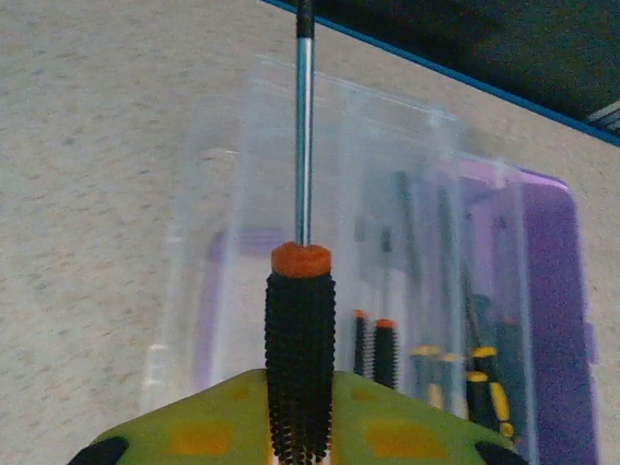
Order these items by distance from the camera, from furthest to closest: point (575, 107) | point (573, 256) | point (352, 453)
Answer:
point (575, 107), point (573, 256), point (352, 453)

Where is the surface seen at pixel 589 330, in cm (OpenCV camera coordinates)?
(21.8, 7.7, 33.6)

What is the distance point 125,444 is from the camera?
2.37 inches

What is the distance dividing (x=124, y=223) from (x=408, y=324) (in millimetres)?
200

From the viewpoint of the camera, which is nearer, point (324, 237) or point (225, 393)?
point (225, 393)

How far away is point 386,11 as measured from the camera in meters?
0.398

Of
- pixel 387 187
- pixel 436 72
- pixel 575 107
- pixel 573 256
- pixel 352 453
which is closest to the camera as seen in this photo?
pixel 352 453

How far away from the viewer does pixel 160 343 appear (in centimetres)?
28.0

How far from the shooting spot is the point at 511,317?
294 millimetres

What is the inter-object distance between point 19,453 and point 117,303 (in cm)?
9.9

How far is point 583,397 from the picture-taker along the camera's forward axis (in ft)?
1.070

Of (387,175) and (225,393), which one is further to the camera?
(387,175)

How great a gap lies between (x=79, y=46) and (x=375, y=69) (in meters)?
0.252

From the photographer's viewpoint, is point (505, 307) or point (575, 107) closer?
point (505, 307)

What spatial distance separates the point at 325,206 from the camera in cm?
34.4

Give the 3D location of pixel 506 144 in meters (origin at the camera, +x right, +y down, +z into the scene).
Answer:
(0.206, -0.092, 0.453)

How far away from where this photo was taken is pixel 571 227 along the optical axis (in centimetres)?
36.0

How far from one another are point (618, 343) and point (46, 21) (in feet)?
1.966

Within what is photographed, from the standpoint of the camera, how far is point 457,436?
0.064 meters

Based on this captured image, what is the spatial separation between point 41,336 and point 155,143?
5.89 inches

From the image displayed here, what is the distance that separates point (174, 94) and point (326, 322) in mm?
290

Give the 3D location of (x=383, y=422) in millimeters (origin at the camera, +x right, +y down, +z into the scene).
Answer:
(12, 31, 69)

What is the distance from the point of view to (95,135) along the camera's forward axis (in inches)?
11.50
